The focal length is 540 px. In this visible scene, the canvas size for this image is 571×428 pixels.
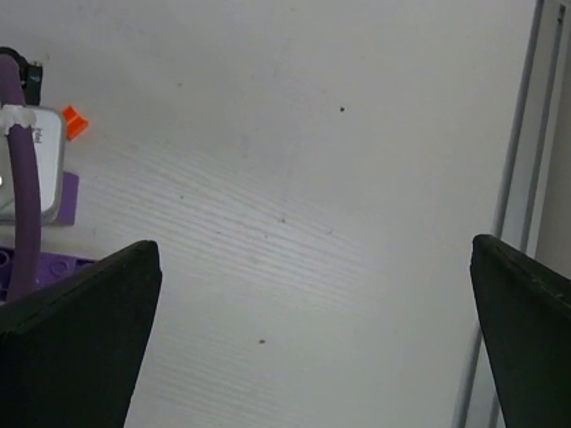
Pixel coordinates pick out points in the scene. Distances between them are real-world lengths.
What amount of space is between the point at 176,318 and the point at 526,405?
28.8cm

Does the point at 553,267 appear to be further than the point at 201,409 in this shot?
Yes

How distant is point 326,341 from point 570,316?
31.8 centimetres

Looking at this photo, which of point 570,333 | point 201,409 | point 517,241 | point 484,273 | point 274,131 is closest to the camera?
point 570,333

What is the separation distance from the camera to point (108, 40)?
0.384 m

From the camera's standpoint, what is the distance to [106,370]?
12.0cm

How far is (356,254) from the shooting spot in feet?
1.353

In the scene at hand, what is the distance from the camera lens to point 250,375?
1.223 ft

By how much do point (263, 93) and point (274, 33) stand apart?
53 millimetres

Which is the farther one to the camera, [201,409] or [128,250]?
[201,409]

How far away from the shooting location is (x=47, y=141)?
192 mm

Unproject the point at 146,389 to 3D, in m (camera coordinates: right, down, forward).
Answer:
(-0.086, 0.109, 0.353)

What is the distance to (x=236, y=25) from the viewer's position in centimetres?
41.6

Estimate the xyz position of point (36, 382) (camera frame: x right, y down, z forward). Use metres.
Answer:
(-0.041, 0.027, 0.093)

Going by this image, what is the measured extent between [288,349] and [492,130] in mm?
268

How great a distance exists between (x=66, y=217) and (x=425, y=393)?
28.4 centimetres

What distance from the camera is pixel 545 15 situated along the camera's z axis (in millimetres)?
536

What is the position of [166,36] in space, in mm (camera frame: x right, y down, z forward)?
(-87, -131, 397)

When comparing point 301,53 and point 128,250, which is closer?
point 128,250

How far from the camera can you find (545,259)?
1.589 ft

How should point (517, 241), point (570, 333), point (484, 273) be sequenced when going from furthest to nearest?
point (517, 241) > point (484, 273) > point (570, 333)

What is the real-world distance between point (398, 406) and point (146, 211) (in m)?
0.229

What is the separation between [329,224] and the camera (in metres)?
0.409
